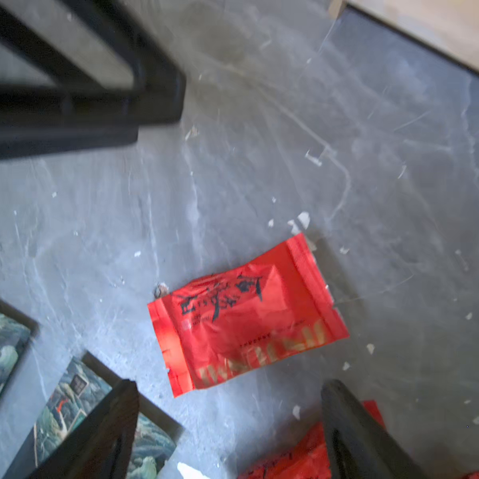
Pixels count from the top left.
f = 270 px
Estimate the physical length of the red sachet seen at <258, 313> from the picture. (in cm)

~10.0cm

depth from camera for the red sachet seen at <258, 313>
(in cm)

~14.7cm

